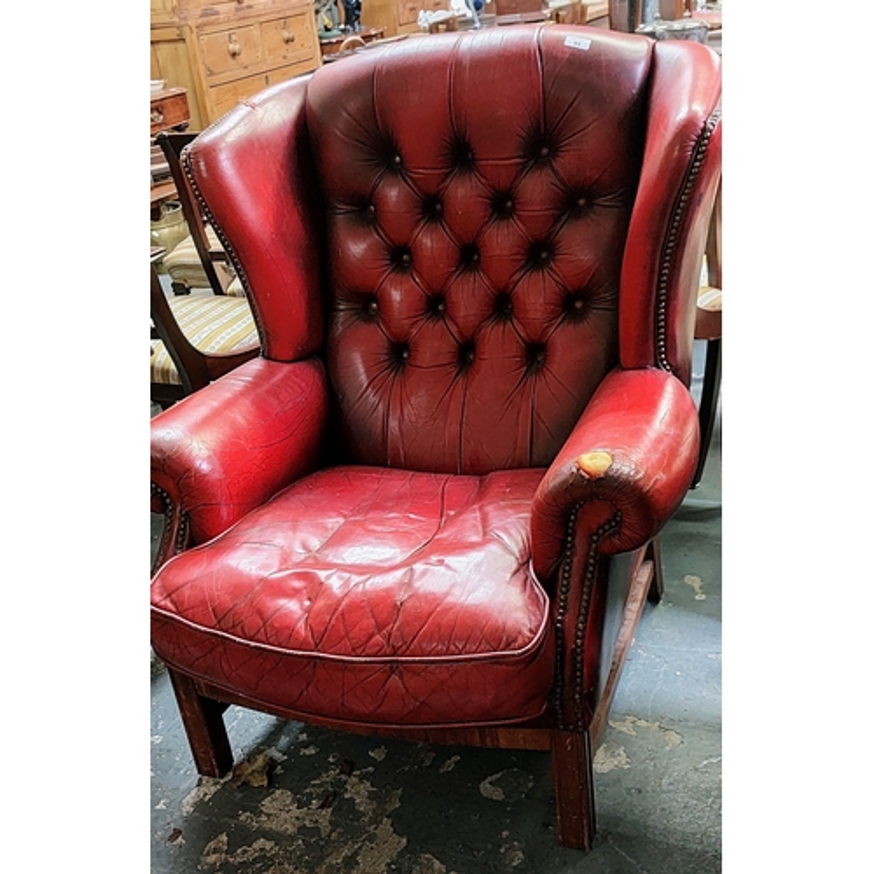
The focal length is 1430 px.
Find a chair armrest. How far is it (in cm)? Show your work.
Pixel: (617, 467)
Endpoints: (539, 575), (680, 383)
Span in the image = sqrt((680 - 539)^2 + (575 - 383)^2) = 238 px
True span: about 33.1 cm
Distance from the camera = focal length * true span / span in the image = 1430 * 33.1 / 238 = 198.9 cm
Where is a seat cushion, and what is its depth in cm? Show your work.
Pixel: (369, 600)
Endpoints: (152, 607), (544, 596)
Span in the image = sqrt((544 - 152)^2 + (607 - 596)^2) = 392 px
True span: about 56.6 cm
Distance from the camera = focal length * true span / span in the image = 1430 * 56.6 / 392 = 206.5 cm
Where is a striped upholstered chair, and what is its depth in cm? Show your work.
Pixel: (200, 238)
Endpoints: (168, 131), (214, 292)
Span in the image = sqrt((214 - 168)^2 + (292 - 131)^2) = 167 px
True span: about 40.1 cm
Distance from the camera = focal length * true span / span in the image = 1430 * 40.1 / 167 = 343.4 cm
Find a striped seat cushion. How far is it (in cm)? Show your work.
Pixel: (207, 331)
Endpoints: (152, 360), (249, 308)
Span in the image = sqrt((249 - 152)^2 + (360 - 308)^2) = 110 px
True span: about 23.4 cm
Distance from the camera = focal length * true span / span in the image = 1430 * 23.4 / 110 = 304.2 cm
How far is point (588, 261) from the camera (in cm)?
236.0
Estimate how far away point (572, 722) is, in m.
2.040
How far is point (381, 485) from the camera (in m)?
2.406
